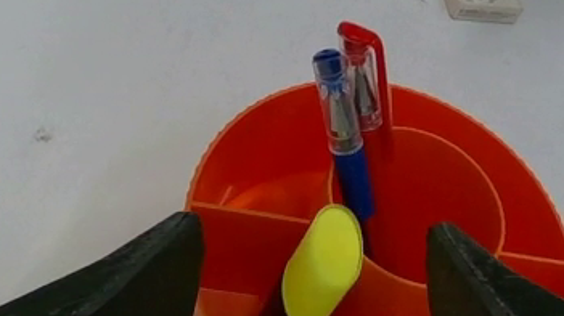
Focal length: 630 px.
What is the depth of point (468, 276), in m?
0.104
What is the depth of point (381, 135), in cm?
20.6
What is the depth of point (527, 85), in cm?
44.3
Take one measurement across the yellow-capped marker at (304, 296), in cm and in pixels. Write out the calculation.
True size ≈ 1.9 cm
Opposite edges: (279, 282), (332, 313)
Apparent size = √((332 - 279)² + (313 - 282)²) = 61 px
